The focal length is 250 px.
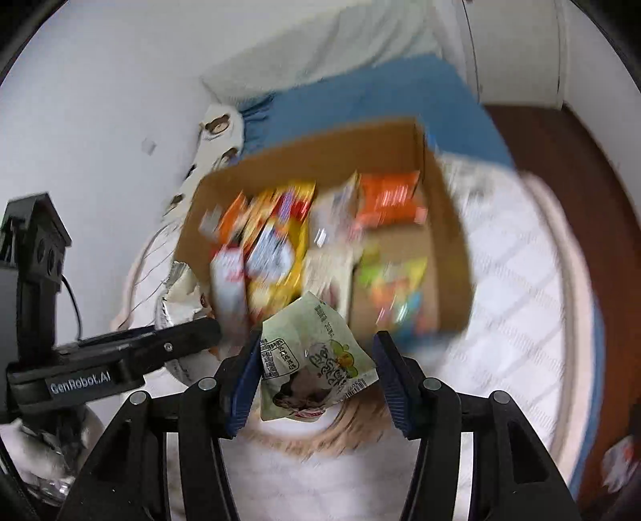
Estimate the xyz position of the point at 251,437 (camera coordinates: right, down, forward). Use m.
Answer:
(-0.108, 0.248, 0.295)

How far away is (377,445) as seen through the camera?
0.839ft

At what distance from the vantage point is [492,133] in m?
0.64

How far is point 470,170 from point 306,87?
4.340 feet

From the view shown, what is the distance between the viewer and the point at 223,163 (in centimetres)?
112.5

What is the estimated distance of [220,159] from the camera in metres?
1.13

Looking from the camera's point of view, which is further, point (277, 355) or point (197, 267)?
point (197, 267)

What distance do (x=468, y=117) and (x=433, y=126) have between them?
0.17m

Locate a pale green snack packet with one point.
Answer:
(313,361)

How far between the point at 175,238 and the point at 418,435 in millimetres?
511

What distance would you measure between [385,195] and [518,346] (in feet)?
0.86

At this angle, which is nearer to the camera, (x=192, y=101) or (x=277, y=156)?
(x=277, y=156)

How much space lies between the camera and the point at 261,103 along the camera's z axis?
4.301ft

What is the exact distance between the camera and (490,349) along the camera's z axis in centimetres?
23.1

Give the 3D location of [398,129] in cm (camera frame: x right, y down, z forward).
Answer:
(9.5, -17.9, 26.5)

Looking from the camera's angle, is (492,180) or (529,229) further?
(492,180)

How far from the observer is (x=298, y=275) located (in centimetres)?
31.9

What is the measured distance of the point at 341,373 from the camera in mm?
112
